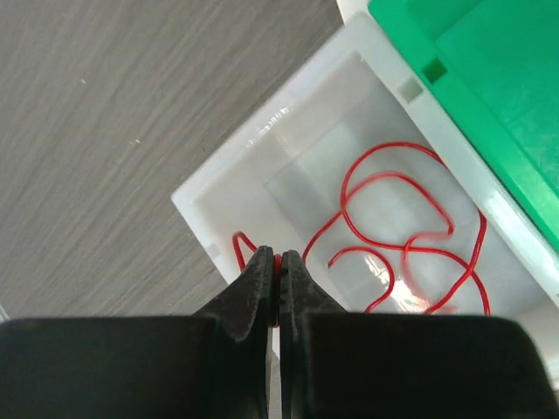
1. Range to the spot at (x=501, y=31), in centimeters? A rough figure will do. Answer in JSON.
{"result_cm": 18}
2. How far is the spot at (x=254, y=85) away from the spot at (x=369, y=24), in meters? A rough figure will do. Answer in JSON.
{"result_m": 0.12}
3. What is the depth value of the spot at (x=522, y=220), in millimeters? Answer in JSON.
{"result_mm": 127}
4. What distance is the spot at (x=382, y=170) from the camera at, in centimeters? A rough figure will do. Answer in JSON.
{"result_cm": 22}
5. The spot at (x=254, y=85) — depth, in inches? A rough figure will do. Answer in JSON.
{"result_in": 10}
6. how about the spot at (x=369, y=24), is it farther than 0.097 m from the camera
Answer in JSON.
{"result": true}
